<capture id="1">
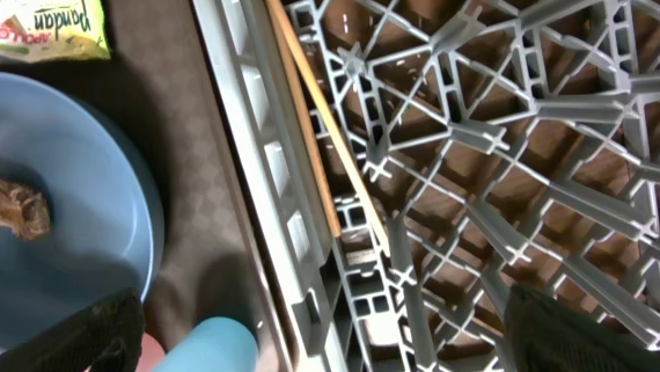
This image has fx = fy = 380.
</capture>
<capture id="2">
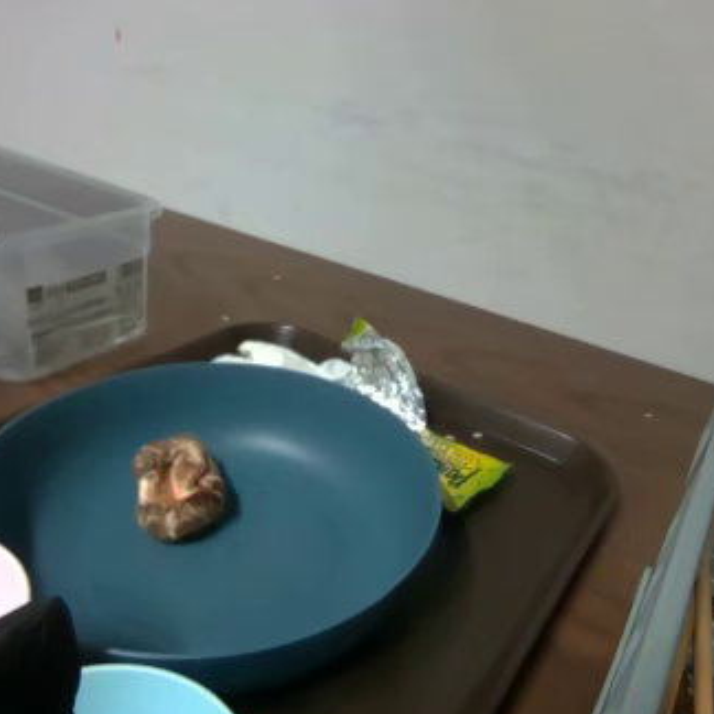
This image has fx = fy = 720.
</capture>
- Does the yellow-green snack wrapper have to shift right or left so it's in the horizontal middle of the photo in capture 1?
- Right.
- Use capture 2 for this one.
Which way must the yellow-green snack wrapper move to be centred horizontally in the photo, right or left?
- Left.
